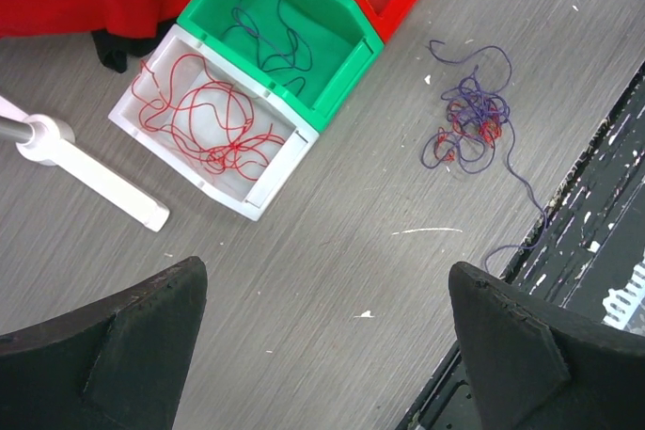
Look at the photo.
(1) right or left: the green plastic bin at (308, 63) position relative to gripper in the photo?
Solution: left
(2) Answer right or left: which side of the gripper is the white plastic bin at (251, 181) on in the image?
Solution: left
